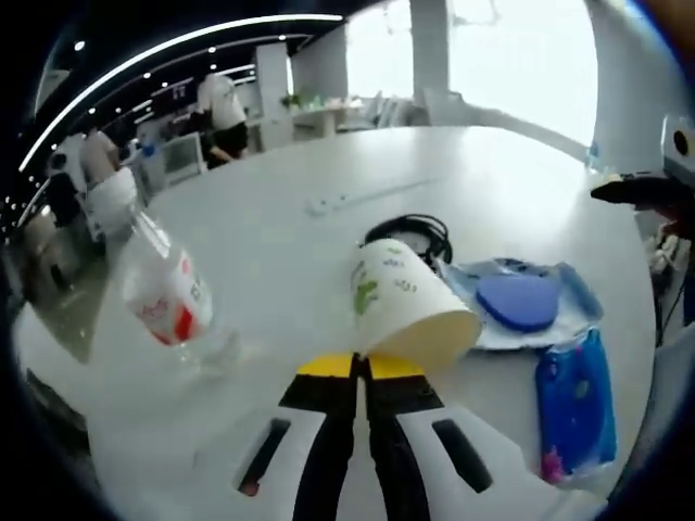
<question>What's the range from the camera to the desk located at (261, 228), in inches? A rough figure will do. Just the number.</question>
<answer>13</answer>
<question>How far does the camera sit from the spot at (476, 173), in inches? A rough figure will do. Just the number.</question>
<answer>20</answer>
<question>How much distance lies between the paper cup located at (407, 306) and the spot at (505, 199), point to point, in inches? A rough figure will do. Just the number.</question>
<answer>17</answer>
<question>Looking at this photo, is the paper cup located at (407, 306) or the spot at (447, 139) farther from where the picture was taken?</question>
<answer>spot at (447, 139)</answer>
